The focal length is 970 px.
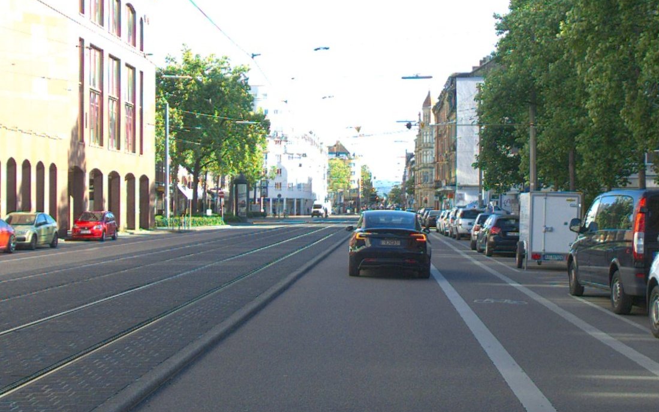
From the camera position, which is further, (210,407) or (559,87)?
(559,87)

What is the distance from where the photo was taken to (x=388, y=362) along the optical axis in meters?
9.89

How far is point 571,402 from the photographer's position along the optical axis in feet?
25.7

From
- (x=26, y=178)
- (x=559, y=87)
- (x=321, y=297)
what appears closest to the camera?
(x=321, y=297)

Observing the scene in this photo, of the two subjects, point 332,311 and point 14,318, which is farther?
point 332,311

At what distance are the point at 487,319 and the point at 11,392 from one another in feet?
25.6

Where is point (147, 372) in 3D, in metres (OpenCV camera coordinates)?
(-1.59, 1.39, 8.52)

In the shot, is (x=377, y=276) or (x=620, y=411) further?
(x=377, y=276)

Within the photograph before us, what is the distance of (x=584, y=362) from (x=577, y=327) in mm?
3287

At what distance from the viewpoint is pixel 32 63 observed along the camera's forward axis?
49110mm

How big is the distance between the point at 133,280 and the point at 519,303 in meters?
8.18

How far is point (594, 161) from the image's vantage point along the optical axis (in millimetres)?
36230

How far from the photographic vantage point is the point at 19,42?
48609 mm

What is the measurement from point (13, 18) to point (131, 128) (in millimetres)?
16550

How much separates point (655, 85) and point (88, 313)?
22.5 metres

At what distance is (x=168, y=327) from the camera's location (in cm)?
1203

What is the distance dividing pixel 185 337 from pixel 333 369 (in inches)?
87.5

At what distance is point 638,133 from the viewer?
31.6 m

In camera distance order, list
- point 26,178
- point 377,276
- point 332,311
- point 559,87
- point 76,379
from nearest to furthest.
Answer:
1. point 76,379
2. point 332,311
3. point 377,276
4. point 559,87
5. point 26,178

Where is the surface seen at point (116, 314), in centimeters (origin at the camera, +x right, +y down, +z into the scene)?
(-297, 144, 1354)

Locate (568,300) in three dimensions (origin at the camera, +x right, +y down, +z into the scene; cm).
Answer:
(430, 162, 1733)

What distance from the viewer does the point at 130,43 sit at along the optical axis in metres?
64.0

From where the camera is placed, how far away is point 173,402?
25.1ft
